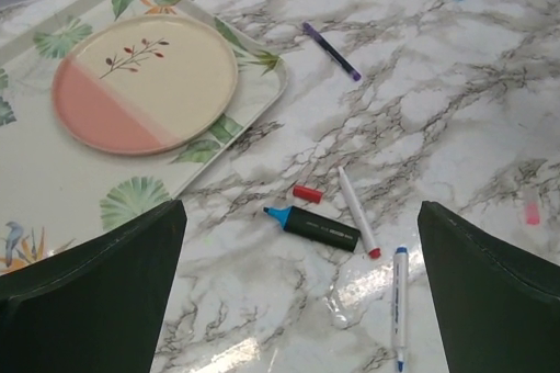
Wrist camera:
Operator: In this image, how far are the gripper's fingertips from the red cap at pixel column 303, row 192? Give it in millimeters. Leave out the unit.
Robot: 302
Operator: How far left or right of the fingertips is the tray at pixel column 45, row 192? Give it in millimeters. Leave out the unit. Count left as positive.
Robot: 274
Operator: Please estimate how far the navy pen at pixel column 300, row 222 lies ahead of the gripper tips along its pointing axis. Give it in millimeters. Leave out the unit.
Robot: 144
